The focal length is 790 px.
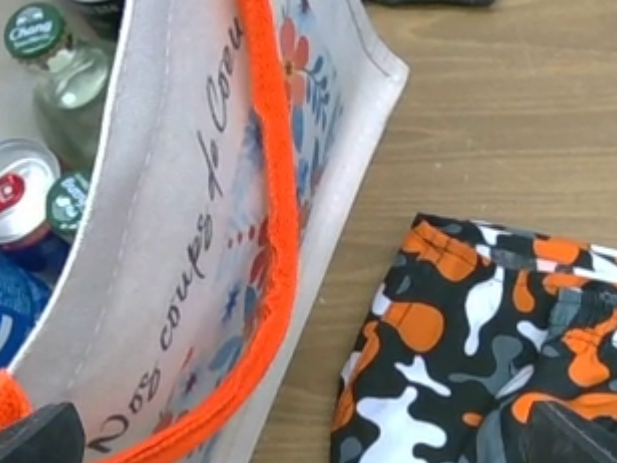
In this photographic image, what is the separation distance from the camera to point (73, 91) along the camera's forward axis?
1.174 feet

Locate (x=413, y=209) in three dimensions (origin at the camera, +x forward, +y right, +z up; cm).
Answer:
(45.3, 6.0, 1.2)

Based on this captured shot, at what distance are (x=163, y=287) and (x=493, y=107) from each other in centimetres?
29.0

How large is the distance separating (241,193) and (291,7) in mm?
93

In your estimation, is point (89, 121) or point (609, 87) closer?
point (89, 121)

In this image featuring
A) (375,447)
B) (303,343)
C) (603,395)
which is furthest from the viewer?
(303,343)

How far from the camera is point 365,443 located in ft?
1.259

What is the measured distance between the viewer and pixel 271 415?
0.425 meters

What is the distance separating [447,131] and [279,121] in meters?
0.204

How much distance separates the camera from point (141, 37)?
0.725 ft

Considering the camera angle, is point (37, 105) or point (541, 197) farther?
point (541, 197)

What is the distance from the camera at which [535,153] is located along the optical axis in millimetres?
450

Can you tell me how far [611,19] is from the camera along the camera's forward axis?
18.60 inches

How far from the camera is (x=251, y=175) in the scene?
29.0 cm

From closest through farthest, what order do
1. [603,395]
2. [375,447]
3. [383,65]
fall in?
1. [603,395]
2. [375,447]
3. [383,65]

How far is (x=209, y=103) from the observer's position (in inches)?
9.82

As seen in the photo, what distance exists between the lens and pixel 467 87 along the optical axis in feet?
1.562

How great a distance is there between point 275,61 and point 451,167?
205mm

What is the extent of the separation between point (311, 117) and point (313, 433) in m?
0.166

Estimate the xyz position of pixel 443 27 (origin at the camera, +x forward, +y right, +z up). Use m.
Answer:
(0.496, 0.083, 0.124)

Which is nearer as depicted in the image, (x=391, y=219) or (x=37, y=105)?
(x=37, y=105)

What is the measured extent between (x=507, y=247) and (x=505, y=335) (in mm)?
49

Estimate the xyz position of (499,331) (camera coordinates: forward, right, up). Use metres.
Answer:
(0.405, 0.100, -0.052)
